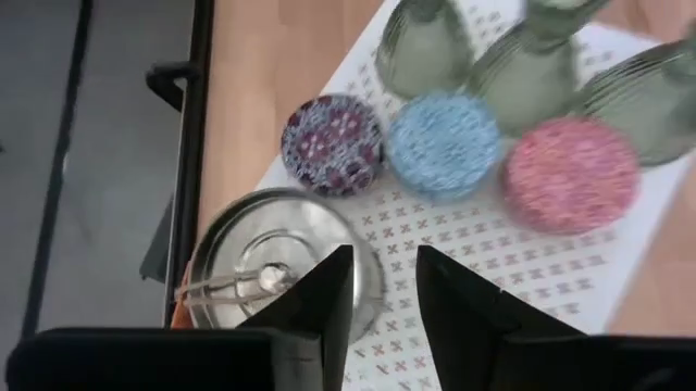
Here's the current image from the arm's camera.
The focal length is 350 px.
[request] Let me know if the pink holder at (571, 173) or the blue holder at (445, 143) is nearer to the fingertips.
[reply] The blue holder
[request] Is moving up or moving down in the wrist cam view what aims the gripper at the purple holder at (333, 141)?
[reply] Up
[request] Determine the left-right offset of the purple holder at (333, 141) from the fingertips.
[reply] Left: 2.1 centimetres
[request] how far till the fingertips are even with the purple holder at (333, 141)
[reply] 11.0 centimetres
